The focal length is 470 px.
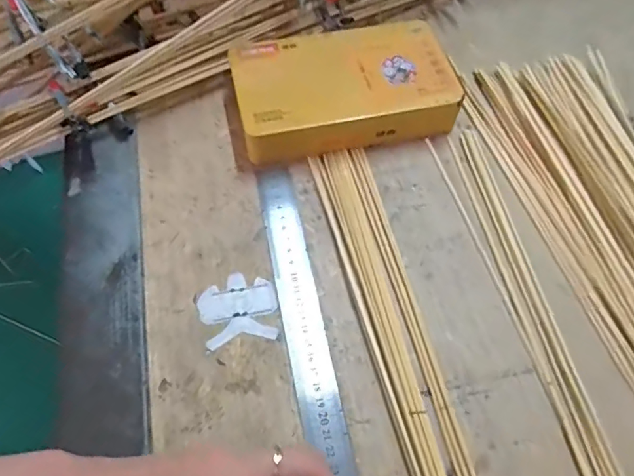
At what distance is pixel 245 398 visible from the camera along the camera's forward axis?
305mm

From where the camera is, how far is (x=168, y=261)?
35.0 cm

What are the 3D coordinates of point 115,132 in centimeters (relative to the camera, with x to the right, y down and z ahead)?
(-17.3, -9.1, 40.0)

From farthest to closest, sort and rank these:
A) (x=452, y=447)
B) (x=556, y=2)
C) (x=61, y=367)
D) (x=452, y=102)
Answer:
(x=556, y=2)
(x=452, y=102)
(x=61, y=367)
(x=452, y=447)

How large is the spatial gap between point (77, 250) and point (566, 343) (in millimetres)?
359

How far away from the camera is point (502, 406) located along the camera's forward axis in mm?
304

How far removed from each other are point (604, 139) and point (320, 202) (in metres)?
0.246

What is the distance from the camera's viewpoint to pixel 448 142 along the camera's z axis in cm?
41.0

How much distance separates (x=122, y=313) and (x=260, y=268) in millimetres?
101

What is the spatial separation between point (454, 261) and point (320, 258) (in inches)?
4.00

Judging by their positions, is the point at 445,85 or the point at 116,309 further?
the point at 445,85

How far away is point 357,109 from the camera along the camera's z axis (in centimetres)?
38.1

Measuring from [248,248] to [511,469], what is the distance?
0.230 metres

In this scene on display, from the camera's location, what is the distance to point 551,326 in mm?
328

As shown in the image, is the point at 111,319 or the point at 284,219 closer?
the point at 111,319

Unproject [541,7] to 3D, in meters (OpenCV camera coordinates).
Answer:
(0.243, -0.250, 0.505)

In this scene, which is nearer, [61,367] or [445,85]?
[61,367]

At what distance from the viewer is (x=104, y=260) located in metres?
0.345

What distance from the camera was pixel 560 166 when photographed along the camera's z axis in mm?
386

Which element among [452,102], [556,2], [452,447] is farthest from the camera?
[556,2]

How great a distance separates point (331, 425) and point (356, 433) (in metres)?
0.016

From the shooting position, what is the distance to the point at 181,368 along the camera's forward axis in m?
0.313

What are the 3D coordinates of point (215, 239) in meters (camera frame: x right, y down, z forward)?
(-0.078, 0.001, 0.361)
